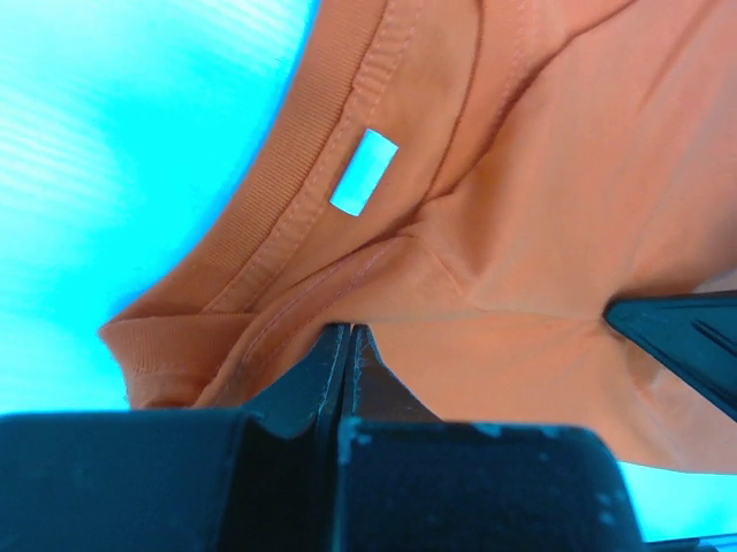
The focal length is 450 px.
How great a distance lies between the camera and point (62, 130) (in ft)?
0.366

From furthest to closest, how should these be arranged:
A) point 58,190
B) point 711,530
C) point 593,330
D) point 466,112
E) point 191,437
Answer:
point 711,530 → point 593,330 → point 466,112 → point 58,190 → point 191,437

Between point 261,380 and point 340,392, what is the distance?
5.8cm

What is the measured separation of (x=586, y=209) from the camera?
18.1cm

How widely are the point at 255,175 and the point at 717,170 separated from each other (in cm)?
21.1

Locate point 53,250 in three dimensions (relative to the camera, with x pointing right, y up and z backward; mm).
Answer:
(-85, 8, -122)

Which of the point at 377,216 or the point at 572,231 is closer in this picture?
the point at 377,216

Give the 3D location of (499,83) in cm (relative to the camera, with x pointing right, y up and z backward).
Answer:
(4.3, 6.4, -14.6)

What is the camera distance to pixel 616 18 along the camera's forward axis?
153 mm

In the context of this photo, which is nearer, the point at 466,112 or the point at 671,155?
the point at 466,112

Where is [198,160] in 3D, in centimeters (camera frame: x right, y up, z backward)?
(-4.7, 3.4, -12.6)

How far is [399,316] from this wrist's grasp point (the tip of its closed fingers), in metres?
0.018

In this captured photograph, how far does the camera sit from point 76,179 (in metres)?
0.117

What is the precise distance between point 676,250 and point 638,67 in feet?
0.319

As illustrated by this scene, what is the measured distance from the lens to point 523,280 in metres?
0.174

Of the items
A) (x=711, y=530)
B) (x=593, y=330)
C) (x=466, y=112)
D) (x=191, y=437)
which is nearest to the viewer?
(x=191, y=437)

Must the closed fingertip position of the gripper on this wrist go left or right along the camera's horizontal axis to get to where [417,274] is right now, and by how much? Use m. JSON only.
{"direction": "right", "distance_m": 0.022}

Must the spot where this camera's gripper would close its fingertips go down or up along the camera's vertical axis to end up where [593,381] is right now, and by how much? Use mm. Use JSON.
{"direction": "down", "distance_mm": 35}

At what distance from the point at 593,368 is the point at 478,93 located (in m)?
0.157

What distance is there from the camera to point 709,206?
21.5 centimetres

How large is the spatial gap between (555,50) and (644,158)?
6.9cm

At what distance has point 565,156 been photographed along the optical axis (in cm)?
16.5

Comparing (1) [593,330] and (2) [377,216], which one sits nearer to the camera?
(2) [377,216]

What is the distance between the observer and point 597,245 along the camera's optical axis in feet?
0.624

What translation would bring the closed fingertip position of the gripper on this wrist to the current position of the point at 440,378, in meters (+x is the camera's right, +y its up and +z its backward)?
(0.036, -0.024, -0.040)

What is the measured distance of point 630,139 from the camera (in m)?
0.178

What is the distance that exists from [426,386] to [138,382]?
0.109 metres
